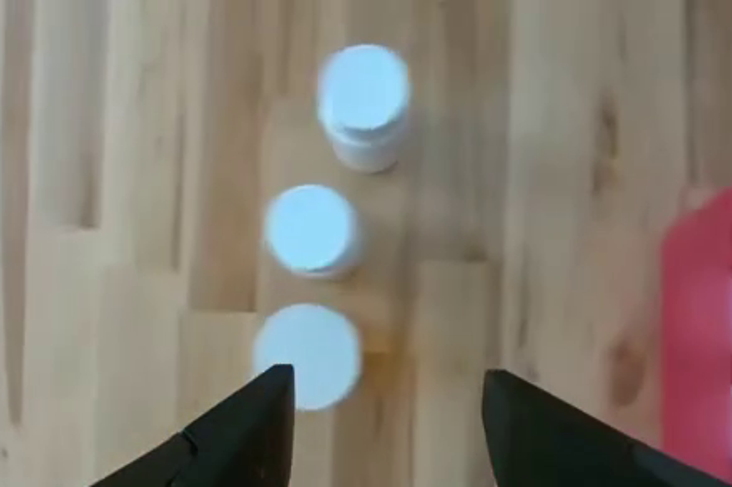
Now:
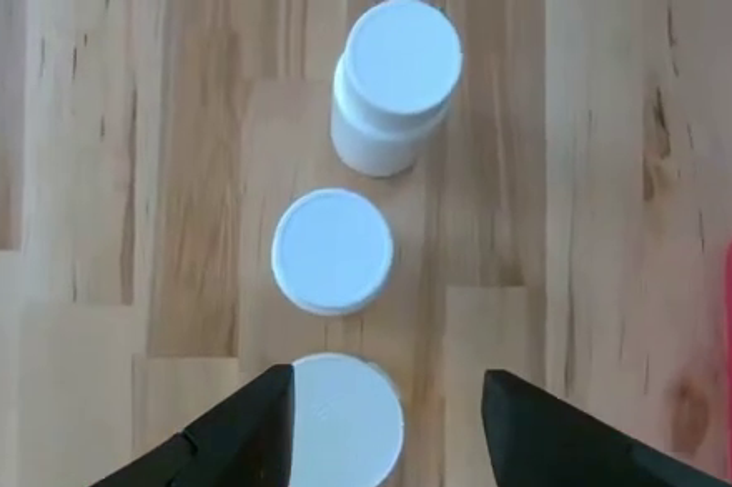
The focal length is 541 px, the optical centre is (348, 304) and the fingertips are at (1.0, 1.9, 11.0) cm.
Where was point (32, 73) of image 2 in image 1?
[110, 99]
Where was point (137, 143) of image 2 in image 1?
[184, 149]
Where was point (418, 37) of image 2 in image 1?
[372, 74]
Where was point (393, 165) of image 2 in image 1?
[374, 164]
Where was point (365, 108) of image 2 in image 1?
[339, 124]
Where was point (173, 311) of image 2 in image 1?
[208, 274]
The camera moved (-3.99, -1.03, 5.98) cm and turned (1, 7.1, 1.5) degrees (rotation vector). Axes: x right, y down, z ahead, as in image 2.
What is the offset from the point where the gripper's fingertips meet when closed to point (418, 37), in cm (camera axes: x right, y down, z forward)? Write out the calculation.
Match in image 1: (372, 74)
Lens distortion: small
Corrected for the turn = (372, 74) rotated by (-1, -7.1, -1.5) degrees = (299, 85)
Shift in x = 299 − 418 = -119 px
Pixels from centre = 299 − 348 = -49 px
Depth = (focal length × move right − pixels from centre × move ahead) / shift = (541 × (-3.99) − (-49) × 5.98) / (-119) = (-2158.59 − (-293.02)) / (-119) = -1865.57 / (-119) = 15.7 cm
Right of the camera = (x − centre x) × depth / focal length = (418 − 348) × 15.7 / 541 = 2.0 cm
Down from the camera = (y − centre y) × depth / focal length = (37 − 304) × 15.7 / 541 = -7.7 cm
From the fingertips = (right, down, depth) − fingertips = (2.0, -7.7, 15.7) − (1.0, 1.9, 11.0) = (1.0, -9.6, 4.7) cm
Is that point where the fingertips would close? no
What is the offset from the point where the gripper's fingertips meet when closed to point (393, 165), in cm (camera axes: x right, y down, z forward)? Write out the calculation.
Match in image 1: (374, 164)
Lens distortion: small
Corrected for the turn = (374, 164) rotated by (-1, -7.1, -1.5) degrees = (303, 174)
Shift in x = 303 − 393 = -90 px
Pixels from centre = 303 − 348 = -45 px
Depth = (focal length × move right − pixels from centre × move ahead) / shift = (541 × (-3.99) − (-45) × 5.98) / (-90) = (-2158.59 − (-269.1)) / (-90) = -1889.49 / (-90) = 21.0 cm
Right of the camera = (x − centre x) × depth / focal length = (393 − 348) × 21.0 / 541 = 1.7 cm
Down from the camera = (y − centre y) × depth / focal length = (165 − 304) × 21.0 / 541 = -5.4 cm
From the fingertips = (right, down, depth) − fingertips = (1.7, -5.4, 21.0) − (1.0, 1.9, 11.0) = (0.7, -7.3, 10.0) cm
Is that point where the fingertips would close? no
